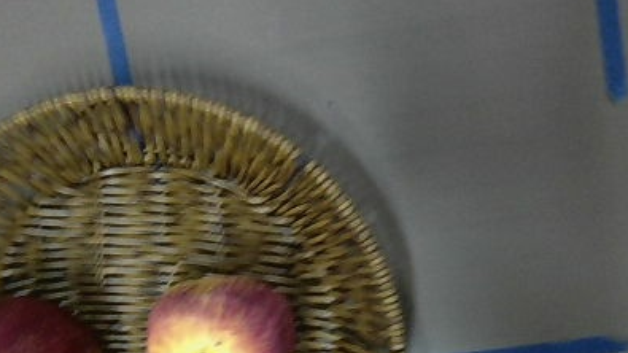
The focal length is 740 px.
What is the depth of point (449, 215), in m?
0.370
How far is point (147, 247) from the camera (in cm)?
38.2
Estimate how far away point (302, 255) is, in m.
0.375
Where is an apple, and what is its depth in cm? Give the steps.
Location: (220, 328)
Edges: (148, 347), (293, 347)
Span in the image = 293 − 148 = 145 px
Physical span ≈ 6.4 cm
Distance = focal length × physical span / span in the image = 740 × 6.4 / 145 = 32.7 cm
